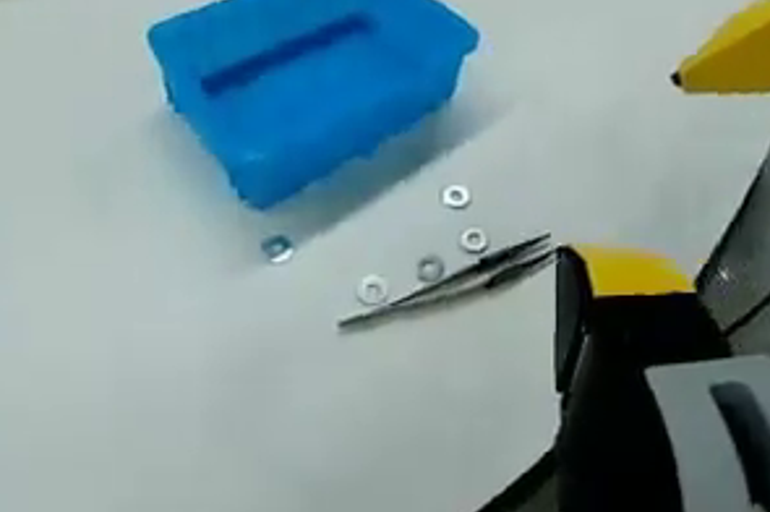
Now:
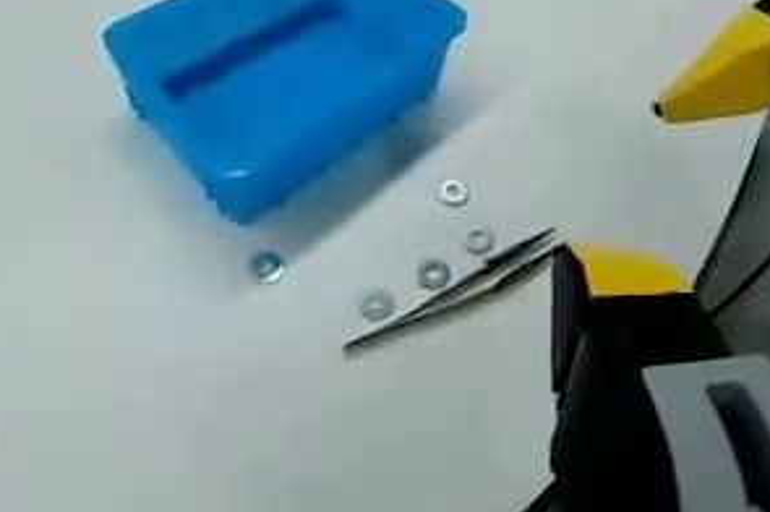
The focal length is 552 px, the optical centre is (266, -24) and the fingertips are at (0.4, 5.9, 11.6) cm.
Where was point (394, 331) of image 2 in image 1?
[386, 314]
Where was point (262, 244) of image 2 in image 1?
[275, 229]
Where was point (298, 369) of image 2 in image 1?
[300, 345]
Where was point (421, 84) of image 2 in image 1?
[434, 96]
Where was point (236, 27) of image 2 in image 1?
[270, 34]
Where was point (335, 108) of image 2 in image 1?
[349, 111]
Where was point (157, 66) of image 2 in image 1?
[197, 65]
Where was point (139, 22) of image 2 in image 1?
[181, 24]
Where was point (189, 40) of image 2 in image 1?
[226, 43]
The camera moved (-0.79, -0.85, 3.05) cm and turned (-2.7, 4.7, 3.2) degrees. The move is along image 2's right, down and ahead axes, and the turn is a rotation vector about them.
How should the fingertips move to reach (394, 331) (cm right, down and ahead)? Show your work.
In image 1: (386, 314)
Lens distortion: too large to triangulate
Depth by eye ≈ 20.2 cm
Right of the camera ≈ 5.6 cm
Down from the camera ≈ 15.6 cm
Offset = (right, down, depth) - fingertips = (5.6, 15.6, 20.2) - (0.4, 5.9, 11.6) = (5.2, 9.7, 8.6) cm
Would the fingertips close on that exact spot? no
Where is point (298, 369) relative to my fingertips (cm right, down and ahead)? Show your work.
In image 1: (300, 345)
Lens distortion: too large to triangulate
Depth by eye ≈ 19.0 cm
Right of the camera ≈ 1.4 cm
Down from the camera ≈ 16.6 cm
Offset = (right, down, depth) - fingertips = (1.4, 16.6, 19.0) - (0.4, 5.9, 11.6) = (1.0, 10.7, 7.4) cm
Would the fingertips close on that exact spot? no
